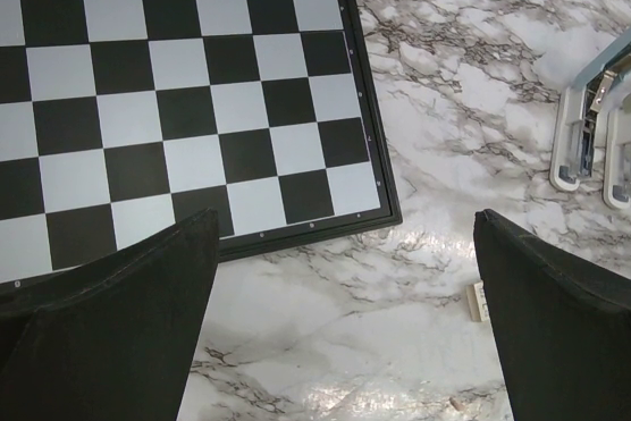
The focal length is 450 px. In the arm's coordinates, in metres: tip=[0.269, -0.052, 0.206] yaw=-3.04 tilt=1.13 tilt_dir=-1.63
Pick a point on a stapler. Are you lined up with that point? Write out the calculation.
Stapler: pixel (581, 101)
Spot straight below the gripper: (276, 243)
Gap right in the image: about 0.272 m
Gap up in the image: about 0.133 m
Image right, in the arm's axes = (cos(yaw), sin(yaw)) = (cos(-3.04), sin(-3.04)) = (-0.995, -0.101)
Image up, in the arm's axes = (-sin(yaw), cos(yaw)) = (0.101, -0.995)
Move = gap right * image right + gap up * image up = 0.272 * (-0.995, -0.101) + 0.133 * (0.101, -0.995) = (-0.257, -0.160) m
Target = tip + move = (0.269, -0.052) + (-0.257, -0.160) = (0.012, -0.212) m
Distance to move = sqrt((-0.257)^2 + (-0.160)^2) = 0.303 m
Lined up (within 0.02 m)? 0.303 >= 0.02, so no
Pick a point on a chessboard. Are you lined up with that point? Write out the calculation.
Chessboard: pixel (185, 72)
Spot straight below the gripper: (276, 243)
Gap right in the image: about -0.069 m
Gap up in the image: about 0.116 m
Image right, in the arm's axes = (cos(yaw), sin(yaw)) = (cos(-3.04), sin(-3.04)) = (-0.995, -0.101)
Image up, in the arm's axes = (-sin(yaw), cos(yaw)) = (0.101, -0.995)
Move = gap right * image right + gap up * image up = -0.069 * (-0.995, -0.101) + 0.116 * (0.101, -0.995) = (0.080, -0.108) m
Target = tip + move = (0.269, -0.052) + (0.080, -0.108) = (0.349, -0.160) m
Distance to move = sqrt(0.080^2 + (-0.108)^2) = 0.134 m
Lined up (within 0.02 m)? 0.134 >= 0.02, so no
